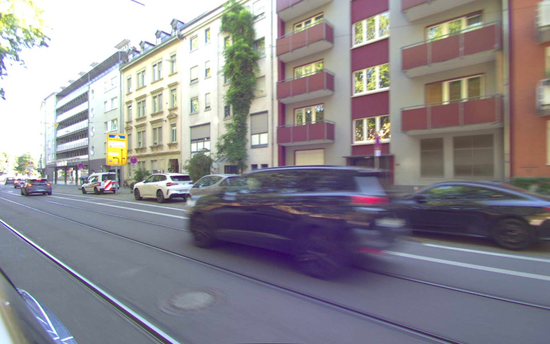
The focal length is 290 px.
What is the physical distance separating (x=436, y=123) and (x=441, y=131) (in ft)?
3.65

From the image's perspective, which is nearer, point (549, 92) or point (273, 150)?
point (549, 92)

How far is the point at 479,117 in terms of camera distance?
11.5 m

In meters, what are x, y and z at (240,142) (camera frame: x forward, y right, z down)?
(20.71, -2.17, -2.05)

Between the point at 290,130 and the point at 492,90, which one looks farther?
the point at 290,130

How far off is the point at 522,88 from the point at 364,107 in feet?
22.1

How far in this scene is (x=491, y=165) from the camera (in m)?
12.2

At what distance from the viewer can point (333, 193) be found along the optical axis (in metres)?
3.84

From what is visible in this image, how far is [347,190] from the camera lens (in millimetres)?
4026

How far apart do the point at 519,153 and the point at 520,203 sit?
709 centimetres

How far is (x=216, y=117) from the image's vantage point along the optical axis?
23.7 metres

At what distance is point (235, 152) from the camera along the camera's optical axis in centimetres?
1980

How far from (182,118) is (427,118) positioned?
21.0 m

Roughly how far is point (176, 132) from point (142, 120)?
24.2 ft

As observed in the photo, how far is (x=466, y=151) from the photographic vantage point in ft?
42.2

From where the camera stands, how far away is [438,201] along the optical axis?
3473mm

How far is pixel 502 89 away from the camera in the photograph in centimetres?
1126

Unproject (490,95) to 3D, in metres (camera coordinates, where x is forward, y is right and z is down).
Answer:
(12.19, 9.36, -3.12)

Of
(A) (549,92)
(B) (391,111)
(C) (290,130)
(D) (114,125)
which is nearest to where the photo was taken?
(A) (549,92)

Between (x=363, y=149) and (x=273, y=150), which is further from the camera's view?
(x=273, y=150)

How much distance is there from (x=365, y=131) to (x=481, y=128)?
650 cm

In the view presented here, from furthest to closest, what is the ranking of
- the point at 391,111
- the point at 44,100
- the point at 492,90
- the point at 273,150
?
the point at 44,100, the point at 273,150, the point at 391,111, the point at 492,90

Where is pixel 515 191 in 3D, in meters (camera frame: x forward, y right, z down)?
(6.21, 5.32, 0.44)
